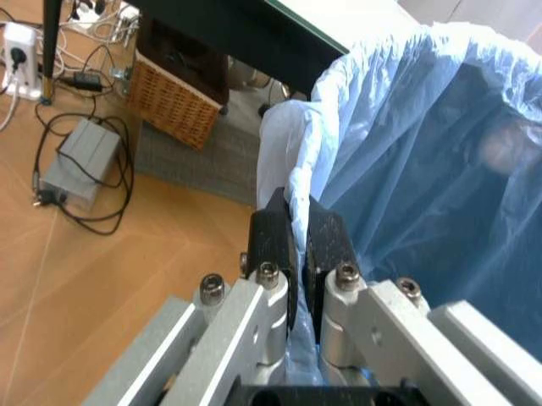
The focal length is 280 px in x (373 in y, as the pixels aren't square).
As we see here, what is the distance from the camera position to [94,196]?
2.767ft

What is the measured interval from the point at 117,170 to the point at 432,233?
997 millimetres

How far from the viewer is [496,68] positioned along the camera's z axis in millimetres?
151

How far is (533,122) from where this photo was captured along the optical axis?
6.25 inches

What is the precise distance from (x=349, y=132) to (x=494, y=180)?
106mm

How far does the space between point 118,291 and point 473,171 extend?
2.764 ft

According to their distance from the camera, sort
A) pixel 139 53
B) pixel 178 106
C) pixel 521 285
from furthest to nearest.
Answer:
pixel 178 106
pixel 139 53
pixel 521 285

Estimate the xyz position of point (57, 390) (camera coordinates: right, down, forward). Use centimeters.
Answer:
(-47.2, 31.6, 61.1)

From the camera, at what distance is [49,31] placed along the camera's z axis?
2.617 ft

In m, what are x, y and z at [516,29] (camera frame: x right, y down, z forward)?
(1.168, -0.611, 1.262)

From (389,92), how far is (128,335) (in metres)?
0.788

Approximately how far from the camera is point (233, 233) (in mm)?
1090

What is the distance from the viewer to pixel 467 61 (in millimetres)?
151

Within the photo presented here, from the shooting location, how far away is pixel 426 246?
21.7cm

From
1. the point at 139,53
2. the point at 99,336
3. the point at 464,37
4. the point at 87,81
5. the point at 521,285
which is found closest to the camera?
the point at 464,37

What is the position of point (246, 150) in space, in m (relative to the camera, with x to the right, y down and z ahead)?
(-0.093, -0.176, 1.219)

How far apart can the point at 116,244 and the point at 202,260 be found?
0.896ft

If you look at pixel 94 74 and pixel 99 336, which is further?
pixel 94 74

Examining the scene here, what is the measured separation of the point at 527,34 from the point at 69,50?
6.558 ft

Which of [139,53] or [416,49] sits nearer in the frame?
[416,49]

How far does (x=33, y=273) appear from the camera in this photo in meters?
0.693

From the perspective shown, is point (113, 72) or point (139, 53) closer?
point (139, 53)

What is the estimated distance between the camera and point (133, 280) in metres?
0.810
